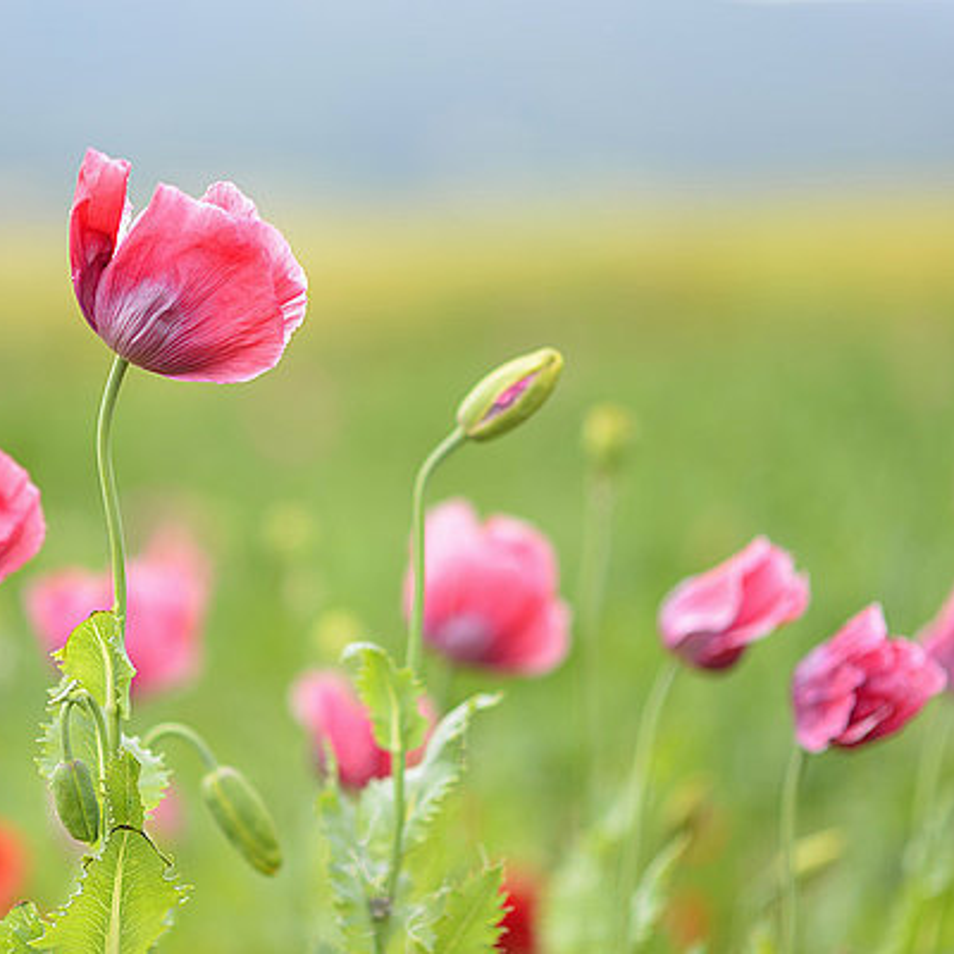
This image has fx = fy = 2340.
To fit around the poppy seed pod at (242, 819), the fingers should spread 1.2 centimeters.
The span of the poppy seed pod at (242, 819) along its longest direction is 3.1 centimeters.
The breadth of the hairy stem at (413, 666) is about 0.3 centimeters.
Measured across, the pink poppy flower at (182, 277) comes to 5.9 centimeters.
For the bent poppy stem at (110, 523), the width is 0.3 centimeters.
